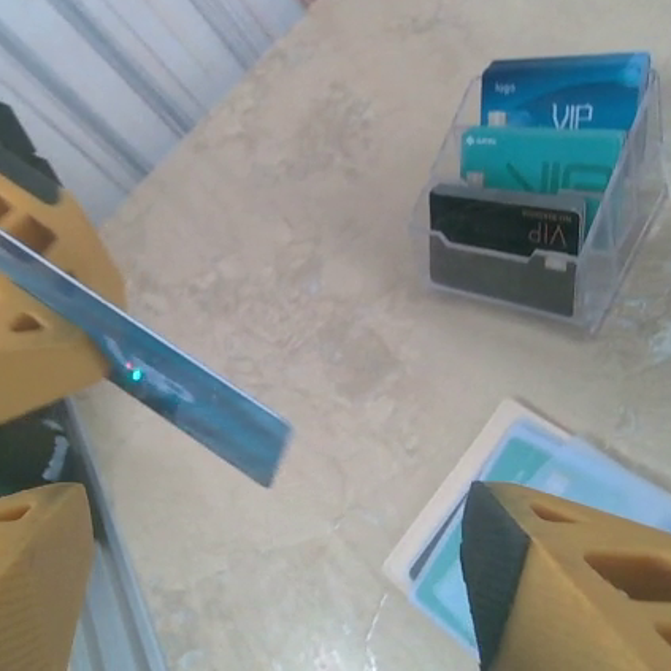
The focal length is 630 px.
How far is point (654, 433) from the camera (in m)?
0.269
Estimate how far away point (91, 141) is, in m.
0.726
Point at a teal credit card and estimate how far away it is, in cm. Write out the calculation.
Location: (527, 159)
Edge pixels: (470, 128), (608, 182)
Span in pixels = sqrt((608 - 470)**2 + (182 - 128)**2) = 148 px
Physical span ~ 8.1 cm
Distance from the camera = focal length * physical span / span in pixels = 630 * 8.1 / 148 = 34.5 cm
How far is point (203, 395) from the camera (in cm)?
12.8
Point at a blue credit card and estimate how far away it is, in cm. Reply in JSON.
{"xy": [241, 432], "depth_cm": 13.2}
